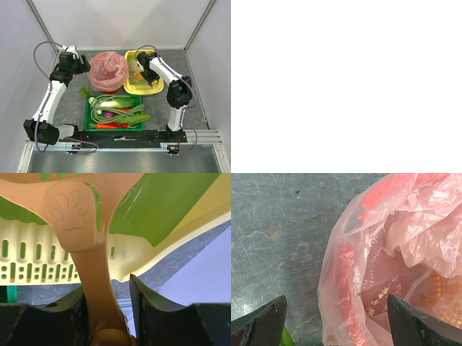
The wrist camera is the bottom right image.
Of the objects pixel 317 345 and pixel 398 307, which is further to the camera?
pixel 317 345

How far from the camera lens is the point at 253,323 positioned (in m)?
0.093

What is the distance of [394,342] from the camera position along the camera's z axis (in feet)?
0.413

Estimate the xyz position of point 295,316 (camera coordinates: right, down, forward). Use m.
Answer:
(-0.094, 0.106, 0.365)

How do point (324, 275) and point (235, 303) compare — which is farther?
point (235, 303)

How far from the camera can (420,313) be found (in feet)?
0.344

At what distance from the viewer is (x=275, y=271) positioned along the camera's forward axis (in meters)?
0.367

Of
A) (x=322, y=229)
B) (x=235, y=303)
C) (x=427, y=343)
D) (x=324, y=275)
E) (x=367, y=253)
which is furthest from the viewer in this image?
(x=322, y=229)

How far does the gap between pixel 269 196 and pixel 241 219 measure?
68mm

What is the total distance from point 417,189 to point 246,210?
295 millimetres

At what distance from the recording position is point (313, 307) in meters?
0.378

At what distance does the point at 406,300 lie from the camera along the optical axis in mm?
377

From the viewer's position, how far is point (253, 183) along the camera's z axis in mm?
382

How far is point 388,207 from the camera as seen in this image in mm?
207

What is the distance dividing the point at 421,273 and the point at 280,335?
29.8cm

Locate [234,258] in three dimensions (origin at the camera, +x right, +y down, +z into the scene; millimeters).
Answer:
(-197, -2, 349)

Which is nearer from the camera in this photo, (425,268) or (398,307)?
(398,307)

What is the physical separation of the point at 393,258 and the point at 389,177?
0.551ft

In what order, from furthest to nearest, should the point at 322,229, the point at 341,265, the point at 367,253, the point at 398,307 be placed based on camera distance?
the point at 322,229 → the point at 367,253 → the point at 341,265 → the point at 398,307

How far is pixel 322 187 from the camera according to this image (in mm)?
425

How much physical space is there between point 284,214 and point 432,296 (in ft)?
0.999

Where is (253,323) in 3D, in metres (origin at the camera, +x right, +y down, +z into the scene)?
(-0.044, 0.030, 0.092)

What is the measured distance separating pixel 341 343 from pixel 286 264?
23.6 centimetres
